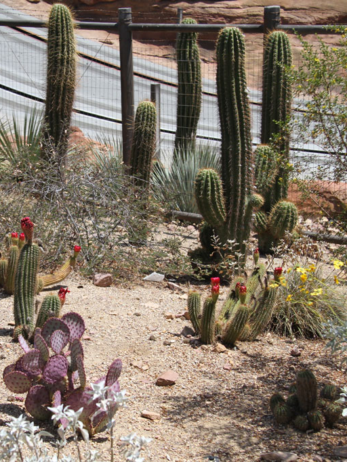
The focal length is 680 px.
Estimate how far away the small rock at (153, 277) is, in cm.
627.3
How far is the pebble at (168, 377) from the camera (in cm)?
425.4
